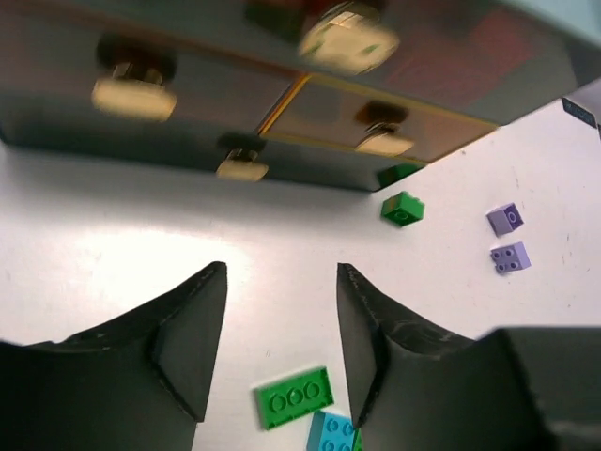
Find the depth of the drawer at 331,113.
~9 inches
left or right for the drawer at 331,113
right
